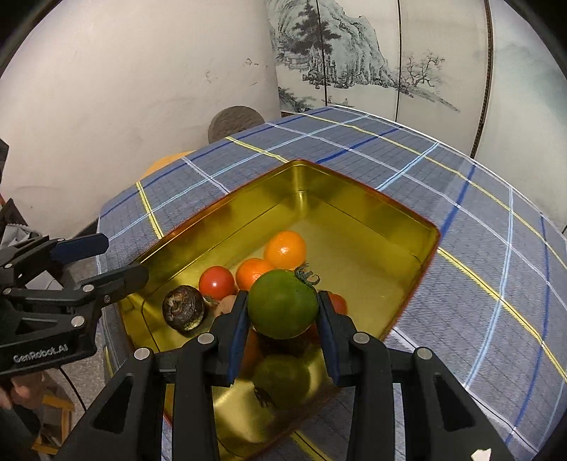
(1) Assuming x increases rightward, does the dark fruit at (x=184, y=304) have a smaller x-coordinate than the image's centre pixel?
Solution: yes
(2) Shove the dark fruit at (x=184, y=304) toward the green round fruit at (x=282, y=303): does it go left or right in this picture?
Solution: right
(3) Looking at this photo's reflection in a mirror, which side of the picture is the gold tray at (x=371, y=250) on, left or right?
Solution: left
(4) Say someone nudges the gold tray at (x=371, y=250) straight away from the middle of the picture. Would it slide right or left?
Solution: right
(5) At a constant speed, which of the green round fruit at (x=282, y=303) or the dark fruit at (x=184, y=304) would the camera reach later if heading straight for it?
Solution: the dark fruit
